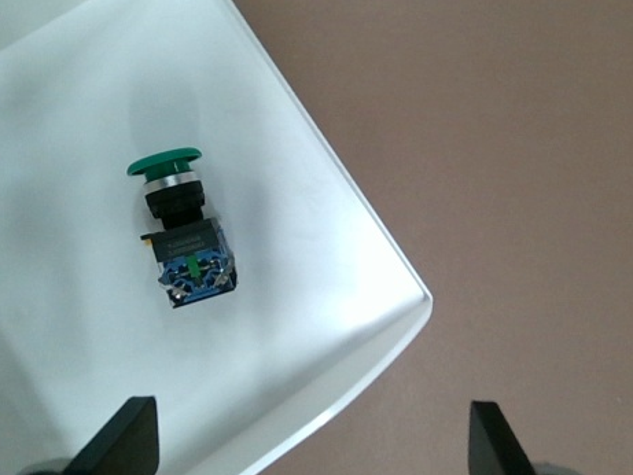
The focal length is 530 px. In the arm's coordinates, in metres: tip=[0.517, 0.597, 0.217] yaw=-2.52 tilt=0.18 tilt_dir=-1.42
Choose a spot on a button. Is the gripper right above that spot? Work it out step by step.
Button: pixel (180, 231)
Spot straight below the gripper: (312, 330)
Offset right in the picture ~ -0.070 m
Offset up in the picture ~ 0.060 m
Picture right, in the arm's axes = (cos(yaw), sin(yaw)) = (cos(-2.52), sin(-2.52)) = (-0.813, -0.582)
Picture up, in the arm's axes = (-sin(yaw), cos(yaw)) = (0.582, -0.813)
Move = offset right * picture right + offset up * picture up = -0.070 * (-0.813, -0.582) + 0.060 * (0.582, -0.813) = (0.092, -0.008) m
New position = tip + move = (0.517, 0.597) + (0.092, -0.008) = (0.609, 0.589) m
Length of the move = sqrt(0.092**2 + (-0.008)**2) = 0.092 m
Lined up (within 0.02 m)? 0.092 >= 0.02, so no
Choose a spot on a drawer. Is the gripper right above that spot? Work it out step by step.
Drawer: pixel (47, 95)
Spot straight below the gripper: (312, 330)
Offset right in the picture ~ -0.158 m
Offset up in the picture ~ 0.143 m
Picture right, in the arm's axes = (cos(yaw), sin(yaw)) = (cos(-2.52), sin(-2.52)) = (-0.813, -0.582)
Picture up, in the arm's axes = (-sin(yaw), cos(yaw)) = (0.582, -0.813)
Move = offset right * picture right + offset up * picture up = -0.158 * (-0.813, -0.582) + 0.143 * (0.582, -0.813) = (0.212, -0.024) m
New position = tip + move = (0.517, 0.597) + (0.212, -0.024) = (0.729, 0.573) m
Length of the move = sqrt(0.212**2 + (-0.024)**2) = 0.213 m
Lined up (within 0.02 m)? 0.213 >= 0.02, so no
